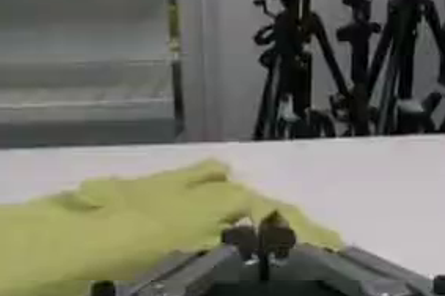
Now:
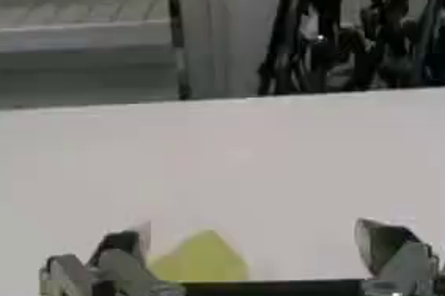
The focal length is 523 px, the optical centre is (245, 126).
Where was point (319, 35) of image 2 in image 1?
[294, 115]
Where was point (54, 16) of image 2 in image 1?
[76, 96]
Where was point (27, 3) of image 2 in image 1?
[53, 86]
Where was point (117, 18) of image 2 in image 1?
[129, 98]
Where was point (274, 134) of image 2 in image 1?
[247, 163]
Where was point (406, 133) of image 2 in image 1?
[338, 162]
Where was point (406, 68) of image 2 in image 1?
hidden
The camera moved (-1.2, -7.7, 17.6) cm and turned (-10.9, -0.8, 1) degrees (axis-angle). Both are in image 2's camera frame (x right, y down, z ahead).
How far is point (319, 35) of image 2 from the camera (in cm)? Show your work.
In image 1: (294, 115)
Lens distortion: small
Without the rotation = (294, 115) rotated by (10.9, 0.8, -1) degrees = (302, 13)
Shift in y = 13 − 35 = -22 px
Pixels from centre = 13 − 126 = -113 px
Depth = (focal length × move down − pixels from centre × move ahead) ÷ shift = (523 × (-7.7) − (-113) × 17.6) ÷ (-22) = (-4027.1 − (-1988.8)) ÷ (-22) = -2038.3 ÷ (-22) = 92.6 cm
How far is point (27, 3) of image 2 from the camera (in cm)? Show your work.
In image 1: (53, 86)
Lens distortion: small
Without the rotation = (53, 86) rotated by (10.9, 0.8, -1) degrees = (54, -13)
Shift in x = 54 − 27 = 27 px
Pixels from centre = 54 − 245 = -191 px
Depth = (focal length × move right − pixels from centre × move ahead) ÷ shift = (523 × (-1.2) − (-191) × 17.6) ÷ 27 = (-627.6 − (-3361.6)) ÷ 27 = 2734 ÷ 27 = 101.3 cm
